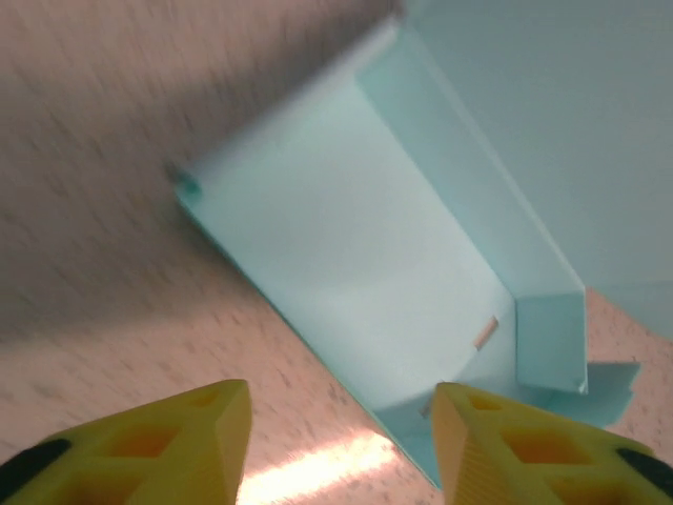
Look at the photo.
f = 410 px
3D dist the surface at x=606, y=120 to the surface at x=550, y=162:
26 mm
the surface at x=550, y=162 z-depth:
156 mm
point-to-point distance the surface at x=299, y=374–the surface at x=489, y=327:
105 mm
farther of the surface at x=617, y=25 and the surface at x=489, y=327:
the surface at x=489, y=327
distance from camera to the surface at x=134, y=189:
154 mm
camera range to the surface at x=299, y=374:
174 mm
